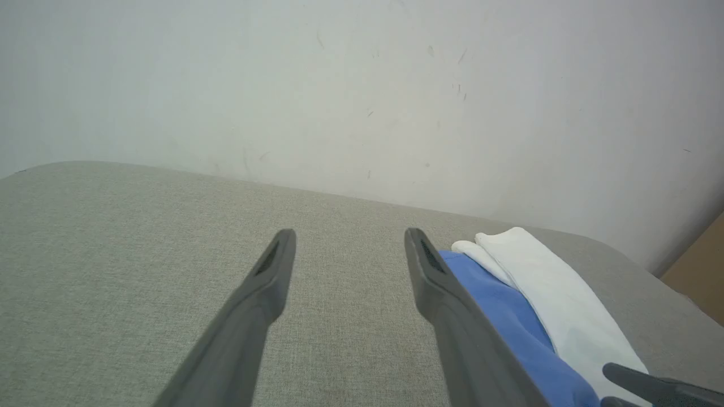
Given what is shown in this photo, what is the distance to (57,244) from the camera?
0.806ft

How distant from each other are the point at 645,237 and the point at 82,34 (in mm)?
1443

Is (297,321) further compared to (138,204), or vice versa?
(138,204)

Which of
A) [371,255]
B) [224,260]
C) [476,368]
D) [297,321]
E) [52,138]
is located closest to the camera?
[476,368]

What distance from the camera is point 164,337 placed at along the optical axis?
19.4 cm

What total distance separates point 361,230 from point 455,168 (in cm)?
35.9

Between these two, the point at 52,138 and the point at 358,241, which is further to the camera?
the point at 52,138

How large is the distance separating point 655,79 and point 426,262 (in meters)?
0.83

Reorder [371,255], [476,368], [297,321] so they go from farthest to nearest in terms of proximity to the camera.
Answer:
[371,255]
[297,321]
[476,368]

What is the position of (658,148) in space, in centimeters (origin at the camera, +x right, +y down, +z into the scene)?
(74.3, -12.1, 65.0)

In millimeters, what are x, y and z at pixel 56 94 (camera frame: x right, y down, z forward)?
(-561, -190, 486)

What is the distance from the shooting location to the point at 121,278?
22.7 centimetres

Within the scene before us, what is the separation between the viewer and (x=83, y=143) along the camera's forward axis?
54.0cm

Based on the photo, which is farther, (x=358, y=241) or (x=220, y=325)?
(x=358, y=241)

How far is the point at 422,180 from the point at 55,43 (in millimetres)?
731

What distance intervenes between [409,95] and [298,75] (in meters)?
0.21

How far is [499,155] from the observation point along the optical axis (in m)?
0.62

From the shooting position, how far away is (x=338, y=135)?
22.53 inches

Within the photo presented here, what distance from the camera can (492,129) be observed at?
590 mm

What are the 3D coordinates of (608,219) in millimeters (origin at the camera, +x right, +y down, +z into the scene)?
(696, 63, 751)

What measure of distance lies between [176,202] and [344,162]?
0.33 metres

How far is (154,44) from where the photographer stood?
18.24 inches

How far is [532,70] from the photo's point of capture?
53.6cm
